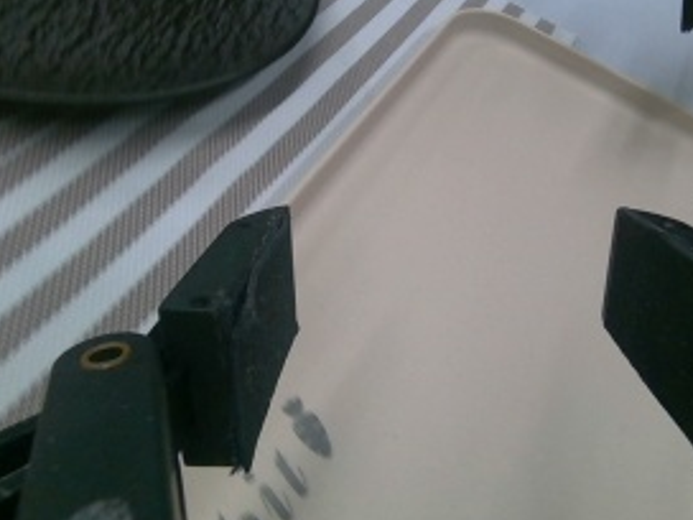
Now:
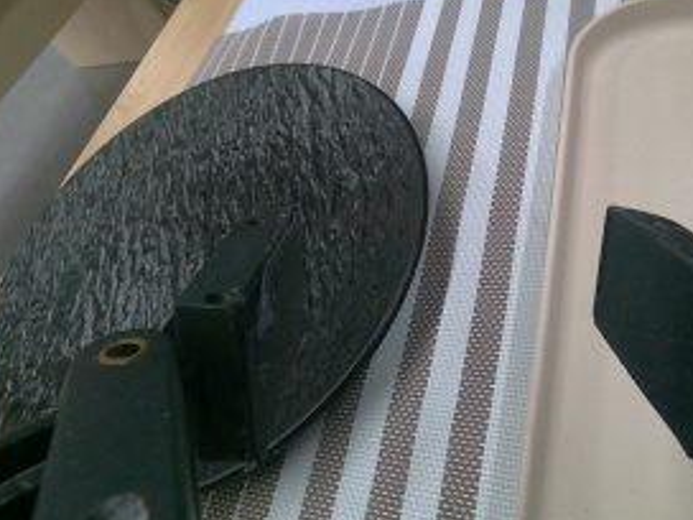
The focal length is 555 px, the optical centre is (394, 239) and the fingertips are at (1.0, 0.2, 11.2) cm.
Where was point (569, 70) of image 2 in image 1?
[437, 31]
